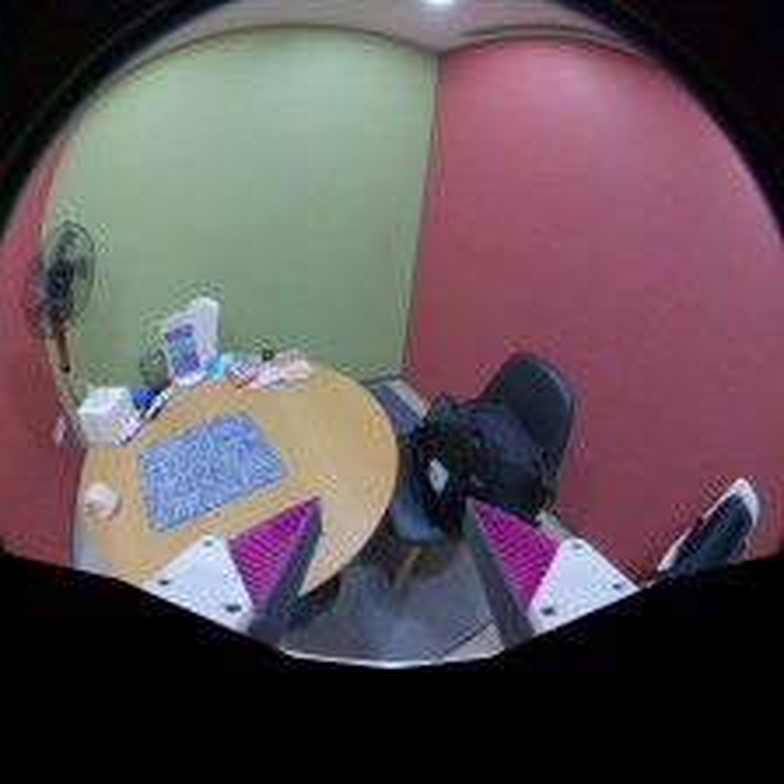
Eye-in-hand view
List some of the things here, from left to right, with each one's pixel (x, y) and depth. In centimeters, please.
blue plastic object: [138, 393], 60.8 cm
dark mesh cup: [155, 372], 65.1 cm
white sign stand: [180, 327], 66.5 cm
blue patterned placemat: [197, 470], 49.7 cm
black backpack: [481, 449], 65.2 cm
black chair: [530, 386], 92.4 cm

